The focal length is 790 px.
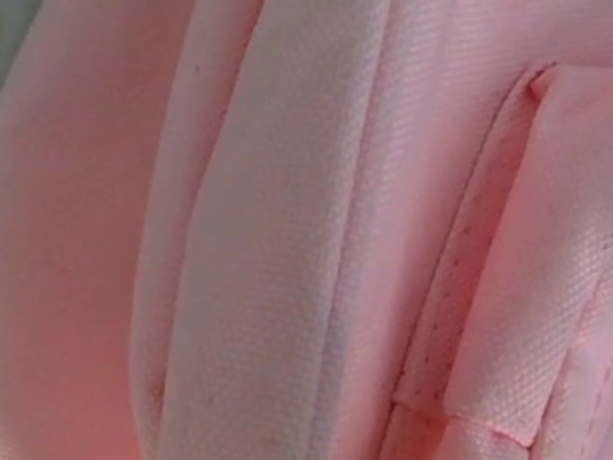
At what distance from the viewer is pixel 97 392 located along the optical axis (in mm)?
121

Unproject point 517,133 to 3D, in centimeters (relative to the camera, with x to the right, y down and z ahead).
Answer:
(3.5, -1.6, 14.0)

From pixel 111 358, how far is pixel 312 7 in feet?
0.215

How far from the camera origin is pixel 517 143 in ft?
0.456

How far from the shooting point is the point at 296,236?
0.251 ft

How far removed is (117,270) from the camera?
0.416ft

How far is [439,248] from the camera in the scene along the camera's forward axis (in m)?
0.131

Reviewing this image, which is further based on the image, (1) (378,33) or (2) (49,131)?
(2) (49,131)

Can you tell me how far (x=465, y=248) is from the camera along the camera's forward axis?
0.131 metres

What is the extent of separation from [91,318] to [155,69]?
4.3 cm

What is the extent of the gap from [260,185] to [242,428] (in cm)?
2.4

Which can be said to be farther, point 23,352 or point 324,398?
point 23,352

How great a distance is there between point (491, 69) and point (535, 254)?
34 mm

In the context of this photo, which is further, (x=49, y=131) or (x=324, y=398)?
(x=49, y=131)

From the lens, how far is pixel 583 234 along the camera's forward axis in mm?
119

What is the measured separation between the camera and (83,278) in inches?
4.98

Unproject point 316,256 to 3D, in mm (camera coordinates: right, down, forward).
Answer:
(1, 3, 75)

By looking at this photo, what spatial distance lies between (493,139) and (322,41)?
2.47 inches

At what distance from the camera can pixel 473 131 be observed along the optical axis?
0.136m

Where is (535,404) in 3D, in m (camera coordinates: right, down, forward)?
(0.031, 0.024, 0.110)

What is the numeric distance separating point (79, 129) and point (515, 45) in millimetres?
75
